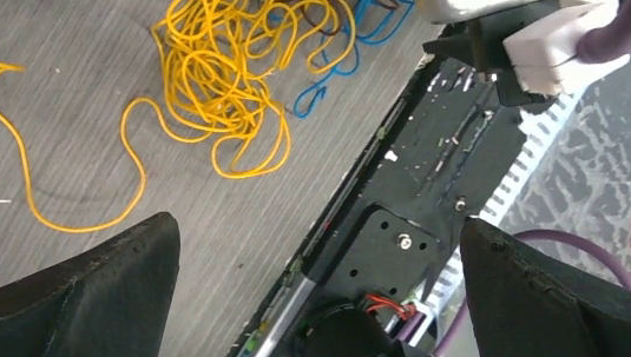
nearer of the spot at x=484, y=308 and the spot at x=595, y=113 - The spot at x=484, y=308.
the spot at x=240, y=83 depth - 294 mm.
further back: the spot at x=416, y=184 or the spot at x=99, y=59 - The spot at x=416, y=184.
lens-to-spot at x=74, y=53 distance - 260 mm.
